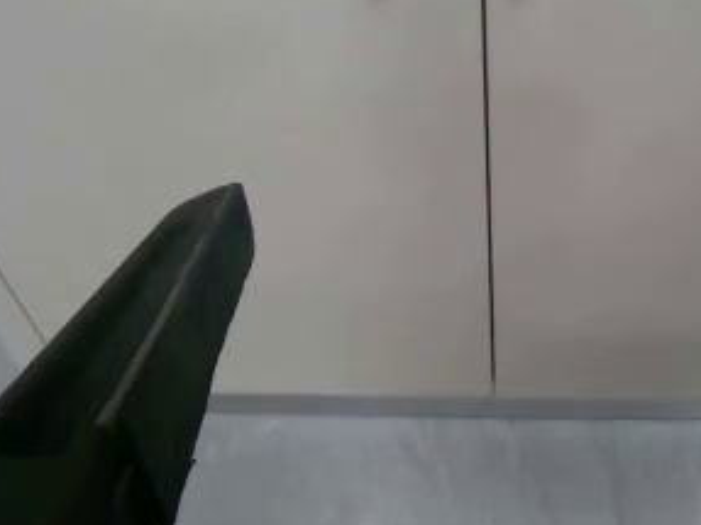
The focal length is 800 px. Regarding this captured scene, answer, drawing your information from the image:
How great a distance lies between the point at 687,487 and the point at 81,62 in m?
0.68

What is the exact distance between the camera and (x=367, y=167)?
1.921 ft

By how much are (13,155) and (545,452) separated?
0.58 meters

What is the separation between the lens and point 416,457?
2.866ft

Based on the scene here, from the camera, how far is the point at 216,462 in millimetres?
908

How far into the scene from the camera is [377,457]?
0.88 m

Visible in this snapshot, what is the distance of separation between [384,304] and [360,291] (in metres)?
0.02

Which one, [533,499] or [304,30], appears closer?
[304,30]

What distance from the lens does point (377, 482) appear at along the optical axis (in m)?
0.86

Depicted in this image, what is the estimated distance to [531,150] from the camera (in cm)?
55.0

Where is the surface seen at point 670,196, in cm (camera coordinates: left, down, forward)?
(-23.7, -4.9, 55.8)

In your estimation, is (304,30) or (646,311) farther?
(646,311)

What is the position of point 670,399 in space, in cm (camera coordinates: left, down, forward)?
(-31.2, 13.4, 73.7)

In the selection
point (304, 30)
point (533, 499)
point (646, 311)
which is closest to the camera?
point (304, 30)

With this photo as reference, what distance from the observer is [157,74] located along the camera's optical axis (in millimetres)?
556

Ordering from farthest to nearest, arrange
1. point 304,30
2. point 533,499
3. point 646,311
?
point 533,499 → point 646,311 → point 304,30

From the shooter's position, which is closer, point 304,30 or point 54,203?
point 304,30

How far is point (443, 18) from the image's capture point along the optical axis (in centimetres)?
49.0

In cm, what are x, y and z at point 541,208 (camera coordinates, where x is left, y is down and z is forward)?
(-14.5, -4.0, 58.6)

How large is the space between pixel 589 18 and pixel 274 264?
32.5 centimetres

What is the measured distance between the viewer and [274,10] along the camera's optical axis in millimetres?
507

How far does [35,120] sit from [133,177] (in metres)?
0.07

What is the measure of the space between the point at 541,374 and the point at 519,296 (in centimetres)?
11.2
